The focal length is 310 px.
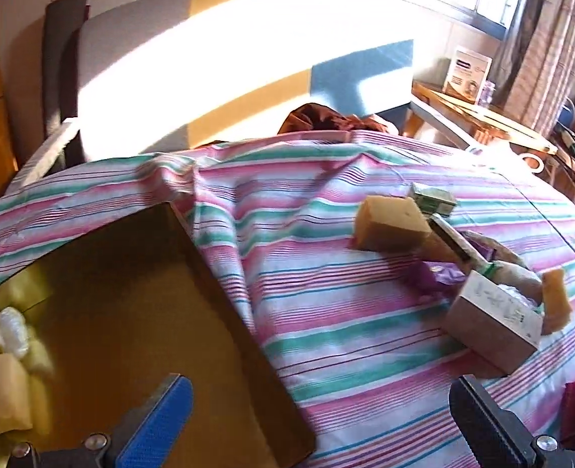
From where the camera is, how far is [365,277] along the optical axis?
31.8 cm

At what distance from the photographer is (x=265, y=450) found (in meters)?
0.183

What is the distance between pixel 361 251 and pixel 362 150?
206 millimetres

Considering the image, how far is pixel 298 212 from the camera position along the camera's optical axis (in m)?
0.376

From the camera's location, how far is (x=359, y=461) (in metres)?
0.172

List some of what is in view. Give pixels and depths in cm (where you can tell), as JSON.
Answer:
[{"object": "striped cloth", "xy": [363, 371], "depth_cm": 23.3}, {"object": "gold tray", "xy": [147, 294], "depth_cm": 28.4}, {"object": "pale sponge", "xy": [3, 397]}, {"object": "white plastic wad", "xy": [10, 330]}]

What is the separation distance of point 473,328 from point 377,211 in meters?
0.160

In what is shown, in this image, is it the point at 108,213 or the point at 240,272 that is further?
the point at 108,213

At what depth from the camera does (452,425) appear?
191mm

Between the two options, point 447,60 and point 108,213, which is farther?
point 447,60

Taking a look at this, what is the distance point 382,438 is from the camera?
0.186 m

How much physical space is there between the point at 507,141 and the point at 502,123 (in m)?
0.080

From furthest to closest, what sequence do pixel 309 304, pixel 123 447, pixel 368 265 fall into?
pixel 368 265, pixel 309 304, pixel 123 447

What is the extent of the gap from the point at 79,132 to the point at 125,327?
89.2 centimetres

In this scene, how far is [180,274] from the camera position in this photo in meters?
0.305

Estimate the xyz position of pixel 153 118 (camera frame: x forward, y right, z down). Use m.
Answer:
(0.864, -0.425, -0.377)

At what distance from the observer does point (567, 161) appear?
1180 mm

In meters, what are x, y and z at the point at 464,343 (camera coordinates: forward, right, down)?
(0.256, 0.176, 0.104)
